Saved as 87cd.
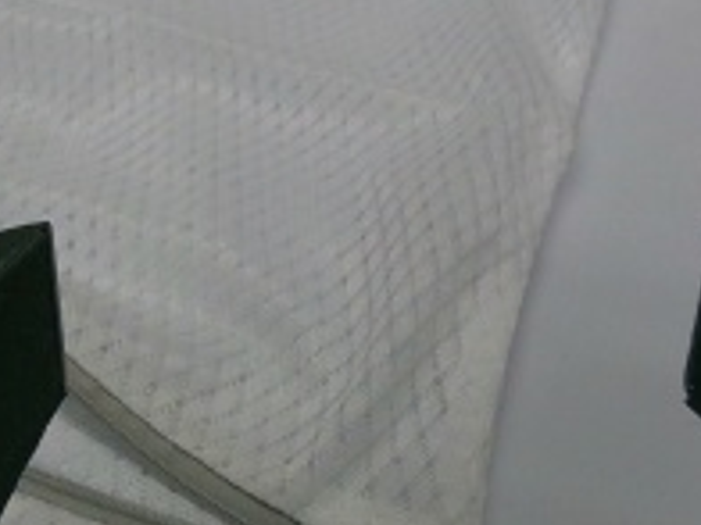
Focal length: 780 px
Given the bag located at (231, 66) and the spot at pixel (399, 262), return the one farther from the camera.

bag located at (231, 66)

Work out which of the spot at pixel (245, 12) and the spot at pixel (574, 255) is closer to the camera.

spot at pixel (574, 255)

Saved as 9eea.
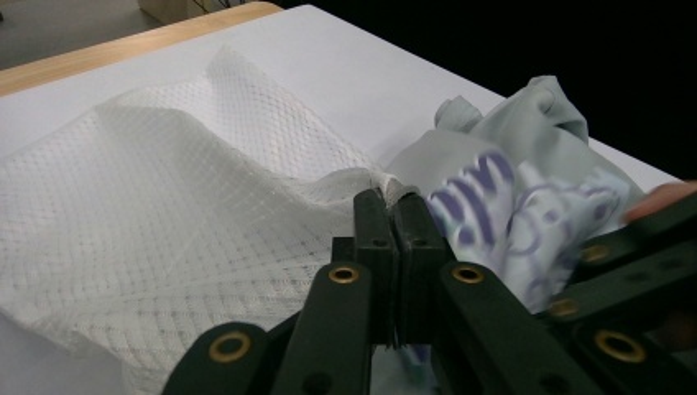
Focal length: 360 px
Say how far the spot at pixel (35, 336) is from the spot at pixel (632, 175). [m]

0.431

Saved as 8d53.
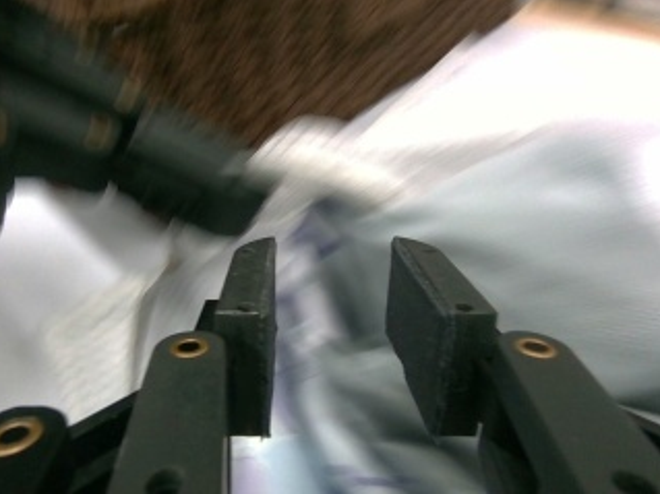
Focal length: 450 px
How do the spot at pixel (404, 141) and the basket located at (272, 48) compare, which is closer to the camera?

basket located at (272, 48)

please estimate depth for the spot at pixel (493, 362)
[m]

0.072

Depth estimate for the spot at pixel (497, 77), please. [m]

0.335

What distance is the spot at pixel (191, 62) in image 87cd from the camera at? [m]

0.235

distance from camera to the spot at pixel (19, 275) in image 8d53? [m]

0.224

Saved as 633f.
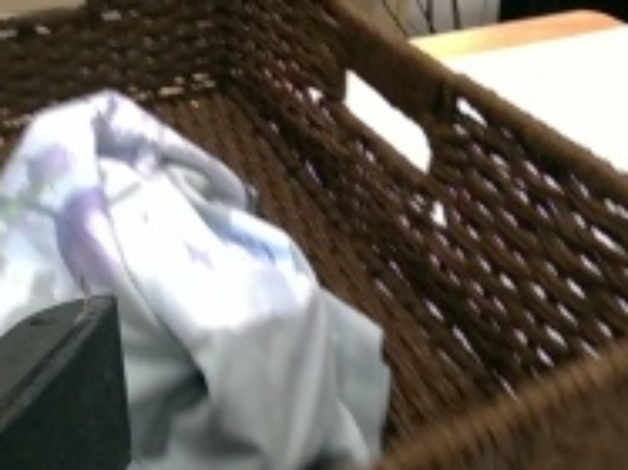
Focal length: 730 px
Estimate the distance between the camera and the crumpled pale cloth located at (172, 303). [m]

0.200

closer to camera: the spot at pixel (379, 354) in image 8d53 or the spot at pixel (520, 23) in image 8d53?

spot at pixel (379, 354) in image 8d53

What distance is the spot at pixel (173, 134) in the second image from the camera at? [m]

0.273

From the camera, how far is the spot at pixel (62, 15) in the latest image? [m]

0.428

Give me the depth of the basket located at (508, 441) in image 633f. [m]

0.143

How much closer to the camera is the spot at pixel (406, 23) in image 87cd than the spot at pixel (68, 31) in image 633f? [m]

0.180

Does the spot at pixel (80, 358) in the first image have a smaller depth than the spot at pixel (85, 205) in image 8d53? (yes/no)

yes

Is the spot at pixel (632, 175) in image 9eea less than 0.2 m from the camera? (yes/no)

no

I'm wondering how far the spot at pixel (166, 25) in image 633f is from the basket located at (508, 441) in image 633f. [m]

0.381

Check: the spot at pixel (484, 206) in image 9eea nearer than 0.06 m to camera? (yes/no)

no

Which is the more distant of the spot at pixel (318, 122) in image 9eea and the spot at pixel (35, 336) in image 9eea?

spot at pixel (318, 122) in image 9eea

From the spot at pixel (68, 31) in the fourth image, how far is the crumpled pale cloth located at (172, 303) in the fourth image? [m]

0.288

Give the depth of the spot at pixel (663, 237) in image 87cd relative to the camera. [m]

0.205

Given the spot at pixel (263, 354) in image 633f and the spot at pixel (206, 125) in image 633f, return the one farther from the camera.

spot at pixel (206, 125) in image 633f

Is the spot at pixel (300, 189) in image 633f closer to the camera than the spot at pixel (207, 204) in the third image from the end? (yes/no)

no

